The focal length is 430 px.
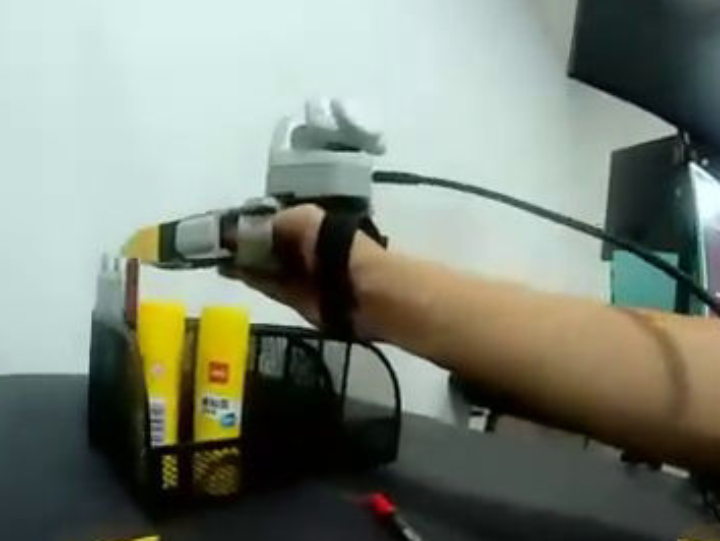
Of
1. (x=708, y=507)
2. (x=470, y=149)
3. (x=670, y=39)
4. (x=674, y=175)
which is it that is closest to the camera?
(x=708, y=507)

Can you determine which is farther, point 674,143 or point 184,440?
point 674,143

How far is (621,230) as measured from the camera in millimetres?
996

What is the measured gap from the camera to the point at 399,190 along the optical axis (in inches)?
37.21

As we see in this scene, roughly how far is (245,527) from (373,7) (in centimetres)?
100.2

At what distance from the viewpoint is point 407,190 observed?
0.965 m

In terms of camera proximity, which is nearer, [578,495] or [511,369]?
[511,369]

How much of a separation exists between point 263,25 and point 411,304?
67.0 centimetres

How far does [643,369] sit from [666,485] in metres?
0.249

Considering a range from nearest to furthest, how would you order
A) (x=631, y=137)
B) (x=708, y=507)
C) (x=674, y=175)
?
(x=708, y=507)
(x=674, y=175)
(x=631, y=137)

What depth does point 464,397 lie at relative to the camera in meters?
1.193

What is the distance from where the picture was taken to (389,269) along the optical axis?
0.779 ft

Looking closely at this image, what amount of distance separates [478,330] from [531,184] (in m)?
1.388

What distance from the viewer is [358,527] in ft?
0.678

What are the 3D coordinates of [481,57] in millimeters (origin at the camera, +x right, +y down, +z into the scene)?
(341, -670, 1176)

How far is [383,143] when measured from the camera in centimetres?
26.3

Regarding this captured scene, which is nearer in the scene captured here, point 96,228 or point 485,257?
point 96,228

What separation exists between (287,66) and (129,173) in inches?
13.67

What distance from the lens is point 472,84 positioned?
1145 mm

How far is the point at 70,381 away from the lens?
1.421 ft

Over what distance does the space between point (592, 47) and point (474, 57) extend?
85.0 centimetres

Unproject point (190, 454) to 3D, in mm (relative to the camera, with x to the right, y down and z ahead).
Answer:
(-98, 98, 212)

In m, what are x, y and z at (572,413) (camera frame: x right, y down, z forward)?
(0.104, 0.068, 0.185)
